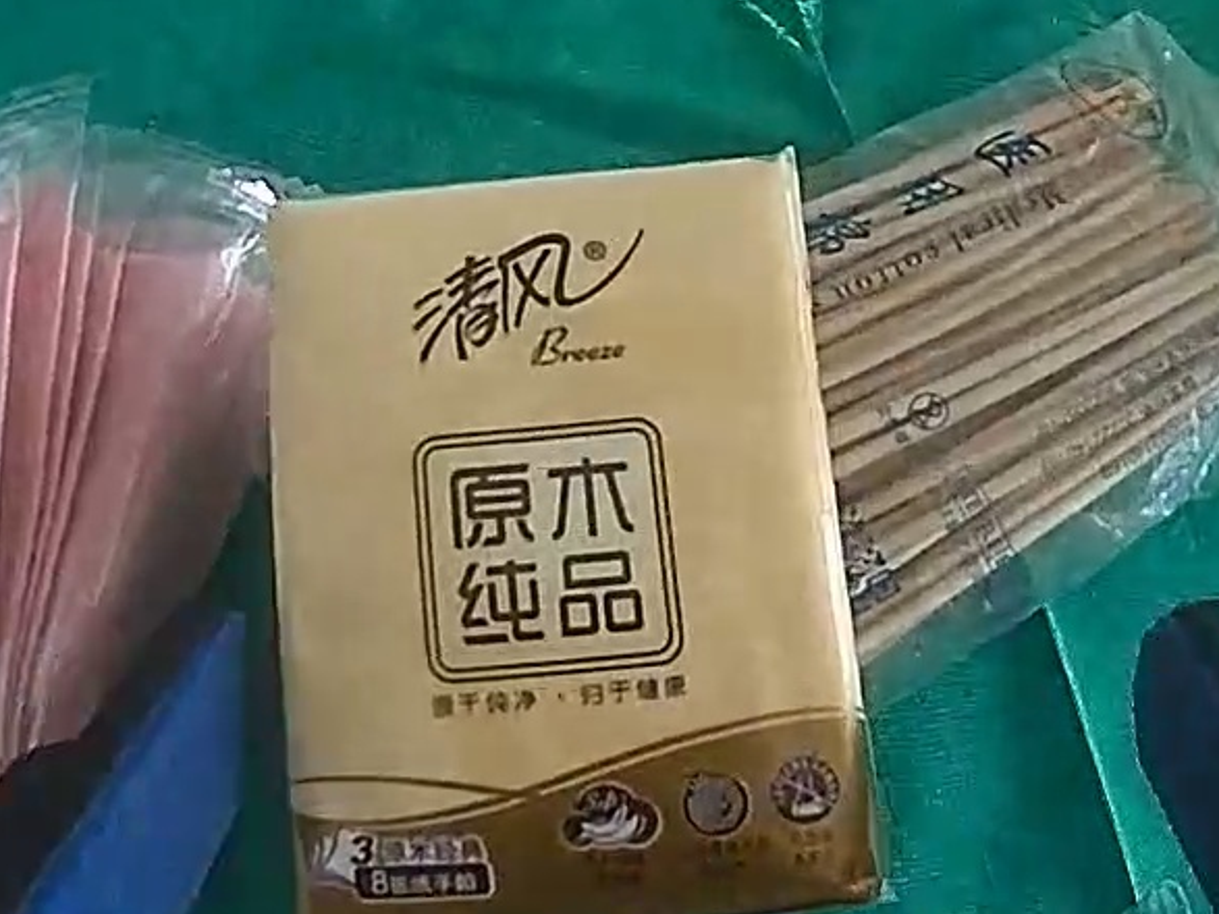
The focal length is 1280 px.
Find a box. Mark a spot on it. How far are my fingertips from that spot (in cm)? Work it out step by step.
Where the fingertips would meet: pixel (695, 606), depth ≈ 13.1 cm
Box: pixel (555, 518), depth ≈ 11.3 cm
Ahead = object depth − fingertip depth = 11.3 − 13.1 = -1.8 cm
Right of the fingertips ≈ -1.2 cm
Down from the fingertips ≈ -1.3 cm
Straight-line distance = √(ahead² + right² + down²) = √((-1.8)² + (-1.2)² + (-1.3)²) = 2.5 cm
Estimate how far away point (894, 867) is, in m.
0.15
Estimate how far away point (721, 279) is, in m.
0.12
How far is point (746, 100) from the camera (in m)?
0.19
